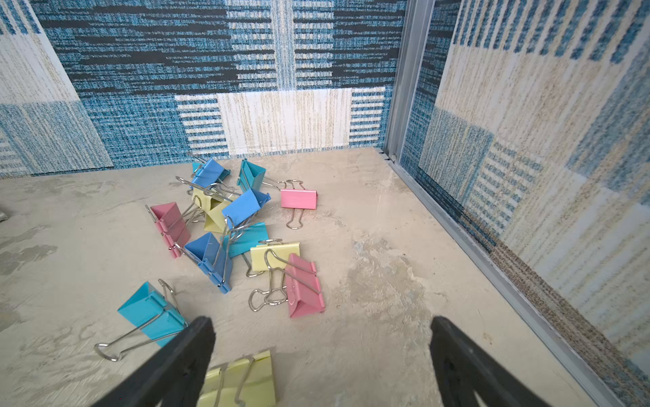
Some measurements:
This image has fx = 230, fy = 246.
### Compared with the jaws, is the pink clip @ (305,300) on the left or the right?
Left.

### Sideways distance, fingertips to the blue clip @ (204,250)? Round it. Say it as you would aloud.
Eleven centimetres left.

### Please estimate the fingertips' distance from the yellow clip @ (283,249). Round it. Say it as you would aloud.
Fifteen centimetres.

